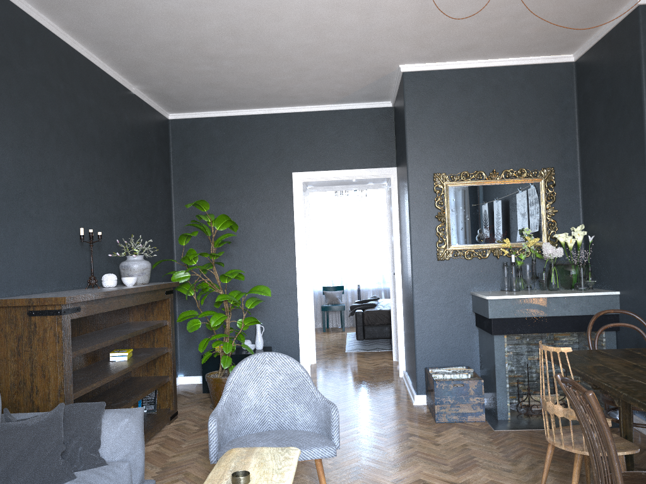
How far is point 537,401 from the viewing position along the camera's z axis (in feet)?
14.9

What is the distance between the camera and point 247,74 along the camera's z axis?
197 inches

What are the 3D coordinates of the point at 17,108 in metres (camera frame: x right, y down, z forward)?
(-1.85, -0.86, 3.40)

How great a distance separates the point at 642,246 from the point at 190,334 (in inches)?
176

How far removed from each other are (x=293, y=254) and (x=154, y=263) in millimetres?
1477

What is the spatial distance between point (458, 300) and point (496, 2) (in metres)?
2.41

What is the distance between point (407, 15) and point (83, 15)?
2.20 metres

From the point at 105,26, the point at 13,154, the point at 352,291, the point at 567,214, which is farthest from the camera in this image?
the point at 352,291

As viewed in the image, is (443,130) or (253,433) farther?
(443,130)

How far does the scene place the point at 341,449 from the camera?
385cm

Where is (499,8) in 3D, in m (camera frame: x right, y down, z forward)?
(1.23, -1.68, 3.88)

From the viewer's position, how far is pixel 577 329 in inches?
169

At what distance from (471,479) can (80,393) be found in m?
2.31

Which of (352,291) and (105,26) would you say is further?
(352,291)

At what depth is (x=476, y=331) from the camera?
16.1ft

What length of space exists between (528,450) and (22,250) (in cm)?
343

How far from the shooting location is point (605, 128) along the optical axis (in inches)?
172

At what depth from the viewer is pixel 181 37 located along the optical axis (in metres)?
4.14

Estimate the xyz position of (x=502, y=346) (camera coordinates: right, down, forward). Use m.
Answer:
(1.40, 0.75, 4.35)

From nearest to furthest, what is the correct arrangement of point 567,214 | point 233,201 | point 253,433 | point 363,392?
point 253,433
point 567,214
point 363,392
point 233,201

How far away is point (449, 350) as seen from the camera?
4.92 metres

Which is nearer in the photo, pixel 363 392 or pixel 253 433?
pixel 253 433

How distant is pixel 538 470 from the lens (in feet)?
10.9
